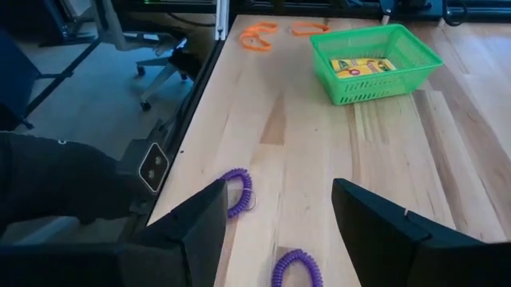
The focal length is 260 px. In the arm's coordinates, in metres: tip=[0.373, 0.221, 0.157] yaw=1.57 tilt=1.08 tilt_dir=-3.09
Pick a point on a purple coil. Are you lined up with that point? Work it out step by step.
Purple coil: at (295, 255)
Spot straight below the gripper: (289, 282)
Offset right in the picture ≈ 0.007 m
Offset up in the picture ≈ 0.022 m
Picture right, in the arm's axes = (cos(yaw), sin(yaw)) = (cos(1.57), sin(1.57)) = (0.001, 1.000)
Picture up, in the arm's axes = (-sin(yaw), cos(yaw)) = (-1.000, 0.001)
Move = offset right × picture right + offset up × picture up = 0.007 × (0.001, 1.000) + 0.022 × (-1.000, 0.001) = (-0.022, 0.007) m
New position = tip + move = (0.373, 0.221) + (-0.022, 0.007) = (0.351, 0.228) m
Distance to move = √((-0.022)² + 0.007²) = 0.023 m
Lined up (within 0.02 m)? 0.023 ≥ 0.02, so no
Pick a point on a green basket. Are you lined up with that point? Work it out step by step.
Green basket: at (389, 42)
Spot straight below the gripper: (289, 282)
Offset right in the picture ≈ 0.186 m
Offset up in the picture ≈ 0.340 m
Picture right, in the arm's axes = (cos(yaw), sin(yaw)) = (cos(1.57), sin(1.57)) = (0.001, 1.000)
Picture up, in the arm's axes = (-sin(yaw), cos(yaw)) = (-1.000, 0.001)
Move = offset right × picture right + offset up × picture up = 0.186 × (0.001, 1.000) + 0.340 × (-1.000, 0.001) = (-0.340, 0.186) m
New position = tip + move = (0.373, 0.221) + (-0.340, 0.186) = (0.033, 0.407) m
Distance to move = √((-0.340)² + 0.186²) = 0.388 m
Lined up (within 0.02 m)? 0.388 ≥ 0.02, so no
